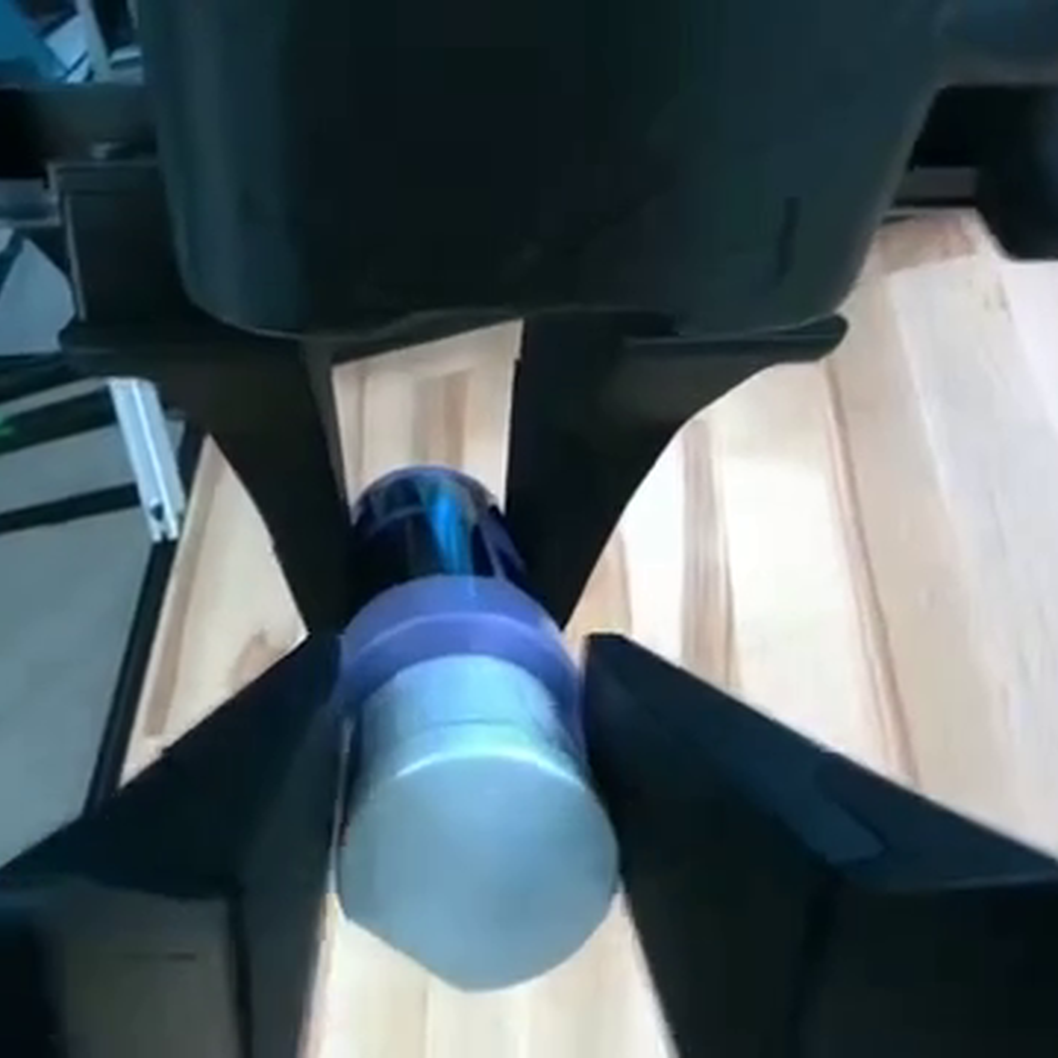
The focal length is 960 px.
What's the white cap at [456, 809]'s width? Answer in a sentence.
The white cap at [456, 809] is approximately 2.5 cm in width.
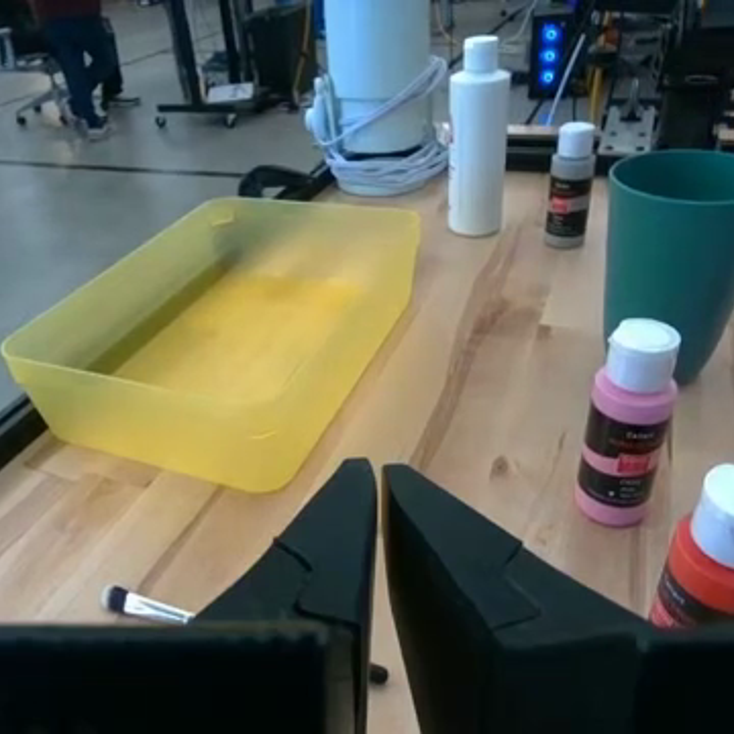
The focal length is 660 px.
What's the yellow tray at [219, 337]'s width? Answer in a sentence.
The yellow tray at [219, 337] is approximately 26.3 cm in width.
